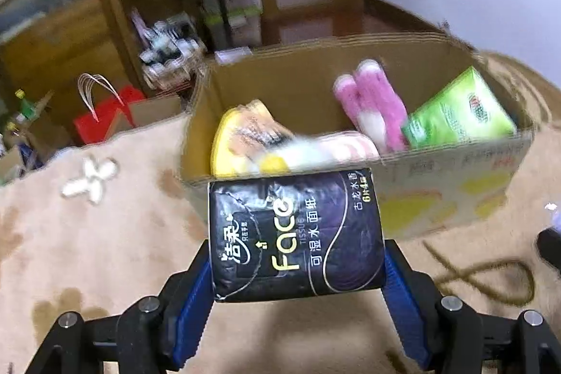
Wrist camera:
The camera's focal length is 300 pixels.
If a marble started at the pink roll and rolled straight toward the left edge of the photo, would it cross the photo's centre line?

Yes.

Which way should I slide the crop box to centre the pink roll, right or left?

Right.

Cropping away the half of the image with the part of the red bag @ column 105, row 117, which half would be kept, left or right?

Right.

